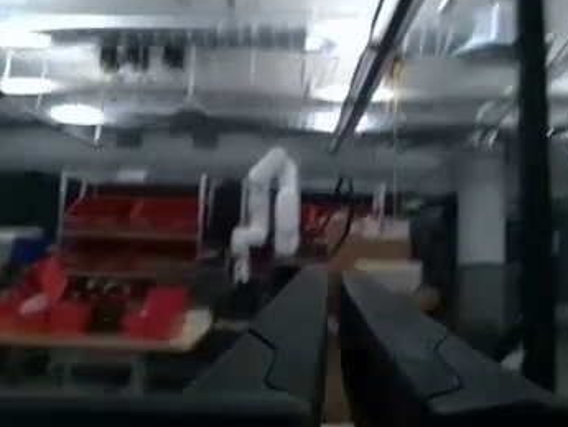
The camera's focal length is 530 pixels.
How far does the surface at x=502, y=58 lie from the point of view of this shot? Round it.
Answer: 3.8 metres
Could you estimate how far the surface at x=94, y=154 is from the camera? Round it.
Answer: 4.7 metres
the camera and the surface at x=86, y=56 more than 8 metres apart? Reply YES or NO.
Answer: NO
depth of the surface at x=496, y=213
Round it.
Answer: 4.6 metres
how far is the surface at x=119, y=167 from the surface at x=496, y=213 in real life
Round it.
Answer: 3.3 metres
Report the depth value at the surface at x=89, y=30. Round it.
Answer: 3.7 metres
